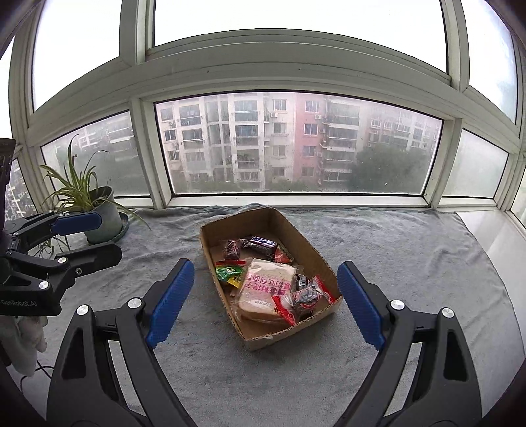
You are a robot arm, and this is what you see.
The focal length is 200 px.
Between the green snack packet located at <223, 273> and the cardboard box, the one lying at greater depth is the cardboard box.
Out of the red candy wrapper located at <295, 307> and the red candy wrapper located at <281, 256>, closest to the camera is the red candy wrapper located at <295, 307>.
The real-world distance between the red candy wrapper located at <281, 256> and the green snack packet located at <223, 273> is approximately 0.111 metres.
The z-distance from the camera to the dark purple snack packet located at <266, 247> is 0.390 metres.
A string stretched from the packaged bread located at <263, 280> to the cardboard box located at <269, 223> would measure 0.173 metres.
